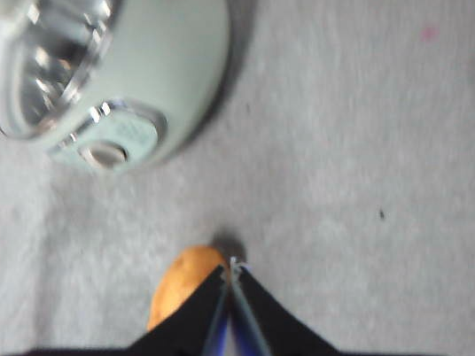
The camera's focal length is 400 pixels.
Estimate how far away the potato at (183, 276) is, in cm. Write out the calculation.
Real size ≈ 7.7 cm
Edges: (150, 307), (215, 248)
Apparent size = √((215 - 150)² + (307 - 248)²) = 88 px
Distance = focal length · real size / apparent size = 400 · 7.7 / 88 = 35.0 cm
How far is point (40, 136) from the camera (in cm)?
34.4
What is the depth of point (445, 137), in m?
0.259
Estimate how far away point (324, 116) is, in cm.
32.0
